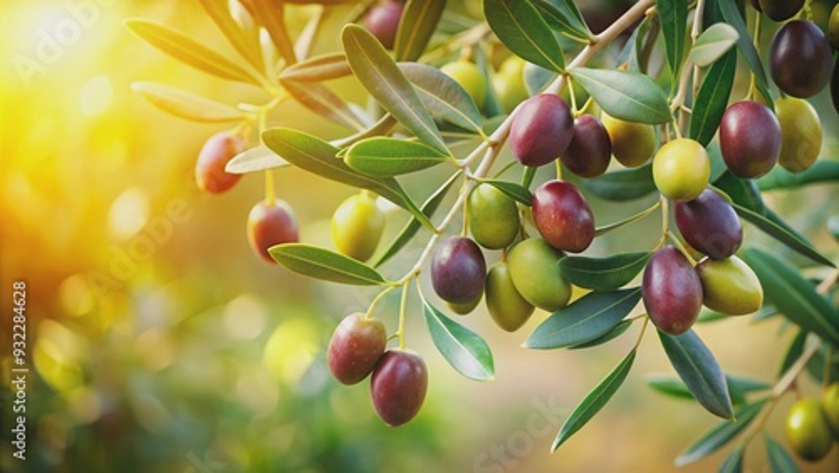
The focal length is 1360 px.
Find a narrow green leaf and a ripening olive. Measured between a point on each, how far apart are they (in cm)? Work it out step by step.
Narrow green leaf: at (190, 51), depth ≈ 44.1 cm
Ripening olive: at (672, 291), depth ≈ 34.4 cm
Offset in the image plane ≈ 15.6 cm
Depth offset = 44.1 - 34.4 = 9.7 cm
Total distance = √(offset in the image plane² + depth offset²) = √(15.6² + 9.7²) = 18.4 cm
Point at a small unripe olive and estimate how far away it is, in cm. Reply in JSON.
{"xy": [358, 227], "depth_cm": 41.6}
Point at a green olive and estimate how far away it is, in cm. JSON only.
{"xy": [797, 135], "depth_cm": 37.9}
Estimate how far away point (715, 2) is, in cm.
37.0
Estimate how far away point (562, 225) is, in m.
0.349
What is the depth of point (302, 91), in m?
0.432
